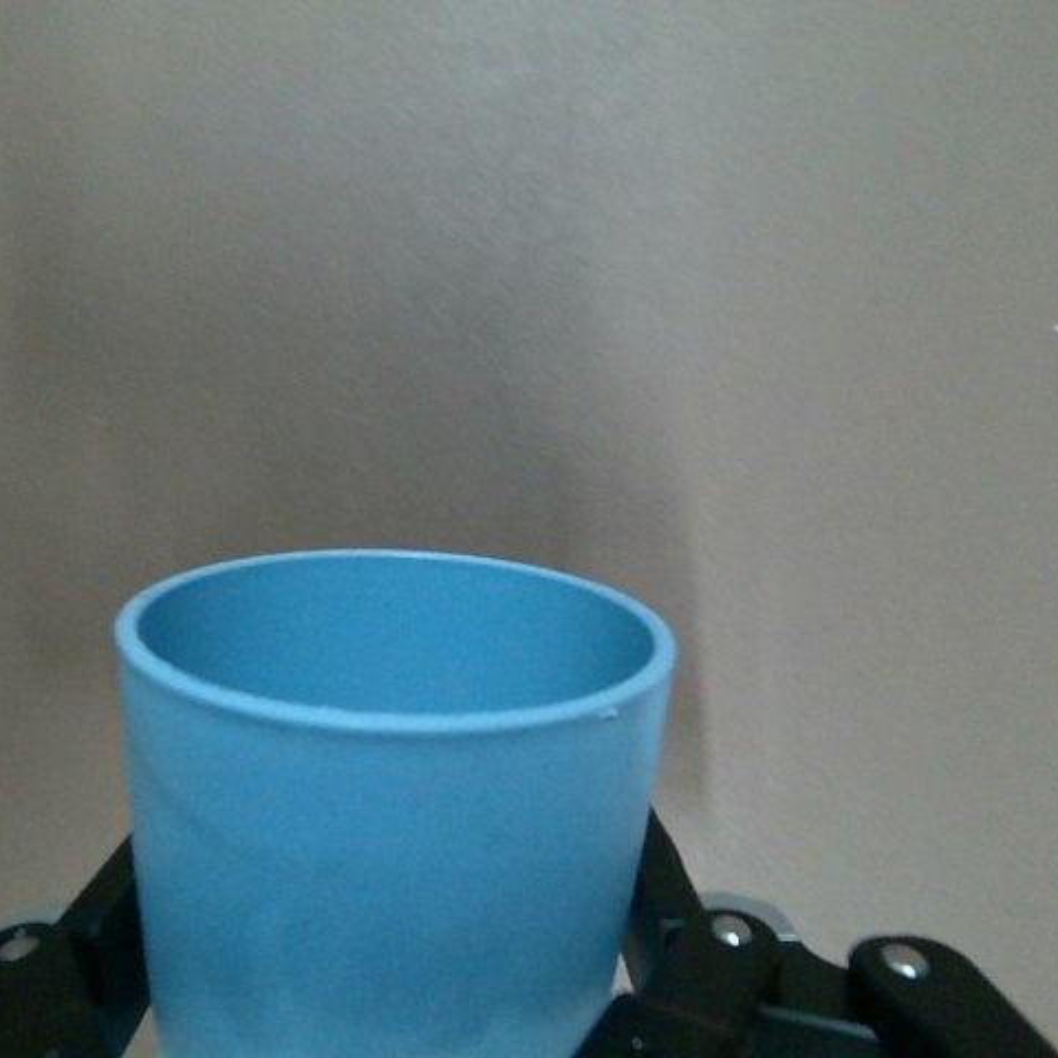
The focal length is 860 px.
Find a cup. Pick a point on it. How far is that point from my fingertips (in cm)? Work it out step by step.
Where the fingertips would meet: at (401, 843), depth: about 16.4 cm
Cup: at (395, 748), depth: about 9.2 cm
Forward = object depth - fingertip depth = 9.2 - 16.4 = -7.2 cm
Right of the fingertips: about 0.4 cm
Down from the fingertips: about -3.6 cm
Total distance = sqrt(forward^2 + right^2 + down^2) = sqrt((-7.2)^2 + 0.4^2 + (-3.6)^2) = 8.1 cm
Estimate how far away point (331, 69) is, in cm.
19.3
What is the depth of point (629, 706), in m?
0.12
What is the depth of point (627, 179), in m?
0.19
